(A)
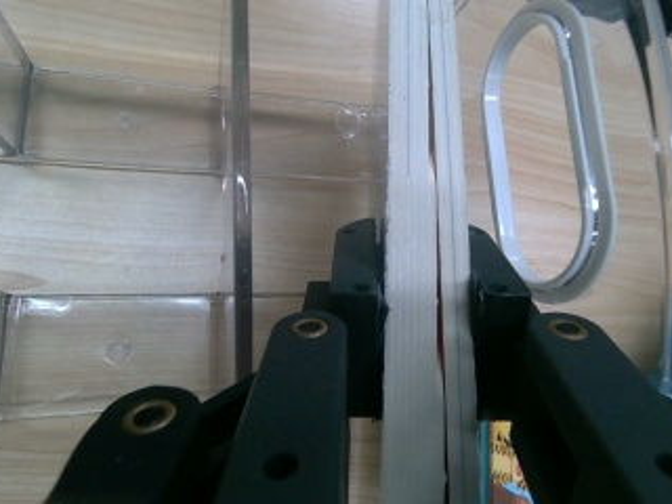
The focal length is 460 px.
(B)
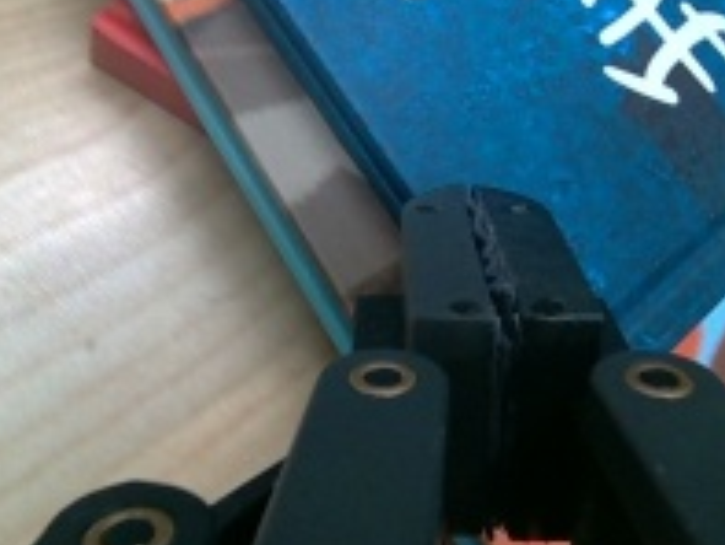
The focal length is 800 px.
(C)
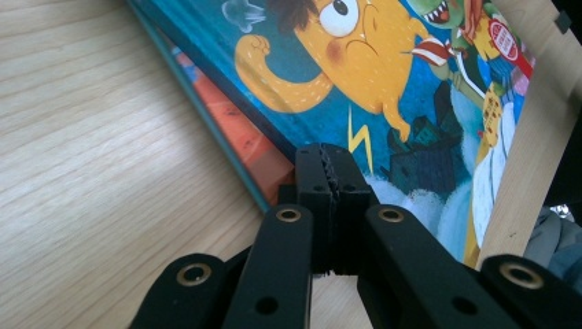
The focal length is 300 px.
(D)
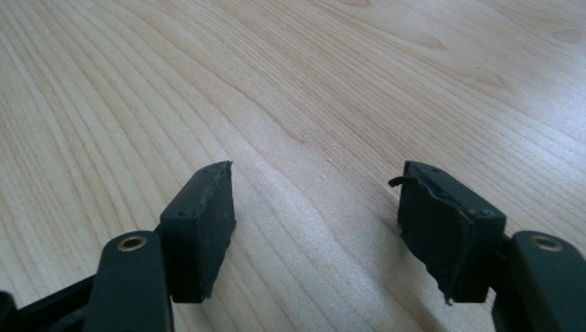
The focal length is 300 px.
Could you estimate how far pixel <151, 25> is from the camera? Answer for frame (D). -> 0.165m.
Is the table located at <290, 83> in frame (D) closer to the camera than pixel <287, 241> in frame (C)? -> No.
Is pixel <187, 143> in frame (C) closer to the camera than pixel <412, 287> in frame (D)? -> No.
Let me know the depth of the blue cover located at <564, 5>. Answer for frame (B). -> 0.126m.
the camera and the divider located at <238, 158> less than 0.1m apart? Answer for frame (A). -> No.
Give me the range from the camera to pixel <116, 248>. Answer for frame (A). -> 0.198m.
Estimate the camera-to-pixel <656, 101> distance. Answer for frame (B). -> 0.128m.
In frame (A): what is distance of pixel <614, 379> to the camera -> 0.061m.
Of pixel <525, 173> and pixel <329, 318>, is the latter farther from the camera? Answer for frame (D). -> No.
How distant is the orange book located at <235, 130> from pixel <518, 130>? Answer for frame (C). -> 0.246m.
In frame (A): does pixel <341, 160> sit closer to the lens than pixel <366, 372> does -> No.
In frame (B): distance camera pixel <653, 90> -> 0.129m.
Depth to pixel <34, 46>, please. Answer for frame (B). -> 0.124m.
